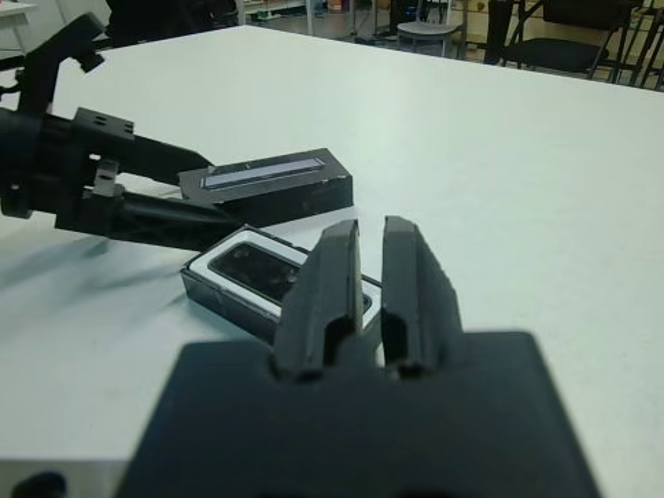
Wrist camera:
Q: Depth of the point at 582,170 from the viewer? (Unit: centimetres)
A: 33.0 centimeters
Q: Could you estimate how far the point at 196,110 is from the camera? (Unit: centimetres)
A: 48.3 centimeters
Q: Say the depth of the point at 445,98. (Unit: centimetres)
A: 49.0 centimeters
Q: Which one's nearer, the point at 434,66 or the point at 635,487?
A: the point at 635,487
